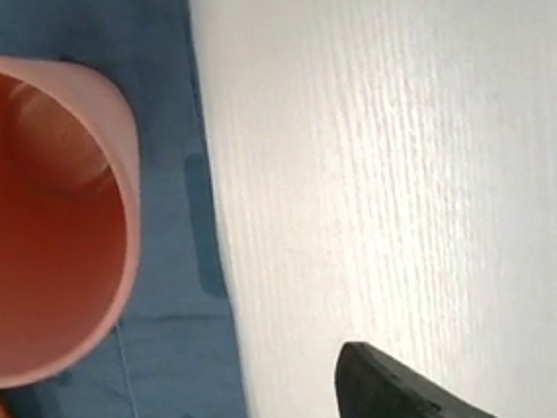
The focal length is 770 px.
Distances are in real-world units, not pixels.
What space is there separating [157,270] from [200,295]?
0.021 metres

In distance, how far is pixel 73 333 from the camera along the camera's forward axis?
0.201 metres

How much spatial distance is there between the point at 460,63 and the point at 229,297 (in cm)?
12.9

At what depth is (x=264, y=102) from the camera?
12.02 inches

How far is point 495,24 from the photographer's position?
0.305m

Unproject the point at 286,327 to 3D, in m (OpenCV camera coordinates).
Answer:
(0.003, 0.051, 0.331)

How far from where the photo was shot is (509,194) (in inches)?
12.71

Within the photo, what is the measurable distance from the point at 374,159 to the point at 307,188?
0.028 meters

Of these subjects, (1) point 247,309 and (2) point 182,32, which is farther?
(1) point 247,309

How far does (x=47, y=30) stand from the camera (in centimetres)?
28.9

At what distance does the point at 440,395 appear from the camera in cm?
11.7

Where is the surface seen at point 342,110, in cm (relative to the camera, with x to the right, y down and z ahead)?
(2.4, -3.8, 30.9)

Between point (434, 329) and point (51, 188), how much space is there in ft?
0.561

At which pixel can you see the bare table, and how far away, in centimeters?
(464,65), 30.8 centimeters

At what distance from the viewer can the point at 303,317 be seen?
1.086 ft

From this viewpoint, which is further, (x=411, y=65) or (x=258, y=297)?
(x=258, y=297)

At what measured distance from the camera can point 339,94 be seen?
307 mm
